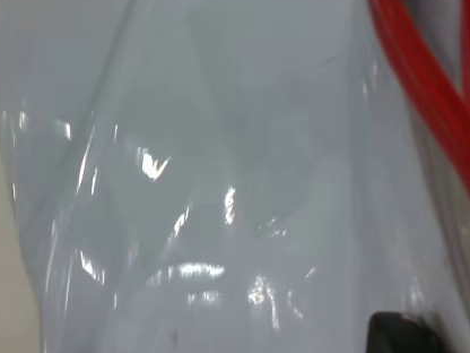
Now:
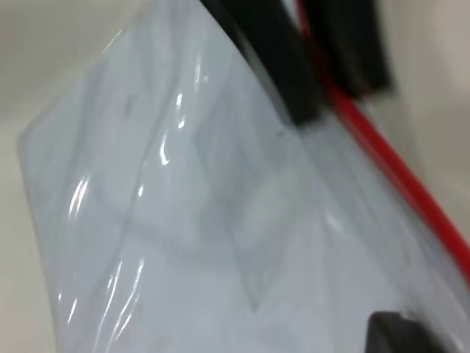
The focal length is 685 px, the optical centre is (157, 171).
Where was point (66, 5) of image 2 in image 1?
out of view
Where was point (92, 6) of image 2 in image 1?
out of view
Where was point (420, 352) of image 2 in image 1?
on the gripper
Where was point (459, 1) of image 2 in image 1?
out of view
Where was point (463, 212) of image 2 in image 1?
out of view
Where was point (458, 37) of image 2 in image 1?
out of view
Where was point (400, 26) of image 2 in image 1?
out of view
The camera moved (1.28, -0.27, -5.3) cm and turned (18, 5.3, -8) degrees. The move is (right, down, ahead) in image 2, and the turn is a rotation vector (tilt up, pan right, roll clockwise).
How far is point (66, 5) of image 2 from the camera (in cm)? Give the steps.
Match in image 1: out of view, so can't triangulate
Depth by eye ≈ 44.7 cm
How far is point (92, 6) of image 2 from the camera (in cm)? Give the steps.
Match in image 1: out of view, so can't triangulate
Depth by eye ≈ 43.2 cm
